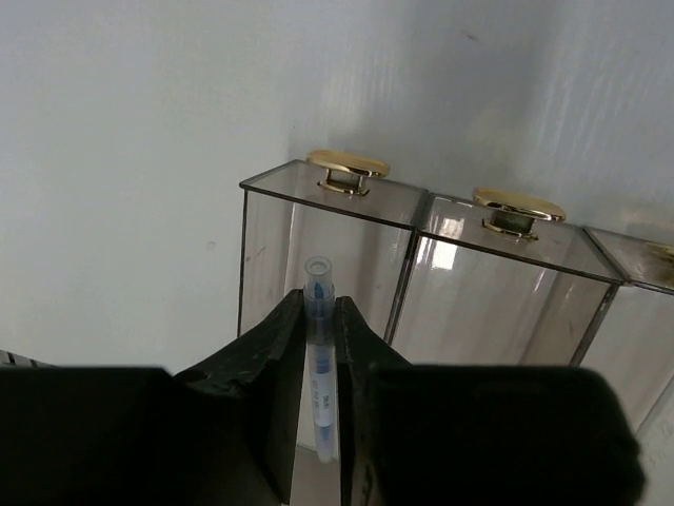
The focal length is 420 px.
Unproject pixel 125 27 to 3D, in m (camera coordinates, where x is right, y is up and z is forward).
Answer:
(-0.121, 0.132, 0.235)

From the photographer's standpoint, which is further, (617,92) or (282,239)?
(282,239)

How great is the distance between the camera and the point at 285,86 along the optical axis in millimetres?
223

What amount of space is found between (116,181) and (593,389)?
0.304 m

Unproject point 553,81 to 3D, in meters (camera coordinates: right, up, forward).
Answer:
(0.100, 0.081, 0.189)

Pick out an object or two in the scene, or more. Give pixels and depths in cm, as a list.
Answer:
- containers [337,247]: 25.1 cm
- thin blue pen [318,358]: 14.0 cm

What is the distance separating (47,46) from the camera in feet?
0.833

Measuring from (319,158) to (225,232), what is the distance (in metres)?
0.105

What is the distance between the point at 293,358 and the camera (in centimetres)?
10.8

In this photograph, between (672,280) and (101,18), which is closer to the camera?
(672,280)

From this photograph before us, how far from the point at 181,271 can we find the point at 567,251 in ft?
0.784

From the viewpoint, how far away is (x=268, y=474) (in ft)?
0.237

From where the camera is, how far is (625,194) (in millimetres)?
199

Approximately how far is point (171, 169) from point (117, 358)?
0.609 ft

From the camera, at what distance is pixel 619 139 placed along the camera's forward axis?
0.626 ft

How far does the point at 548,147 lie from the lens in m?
0.200

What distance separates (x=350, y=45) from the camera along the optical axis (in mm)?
207

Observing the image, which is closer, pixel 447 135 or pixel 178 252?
pixel 447 135
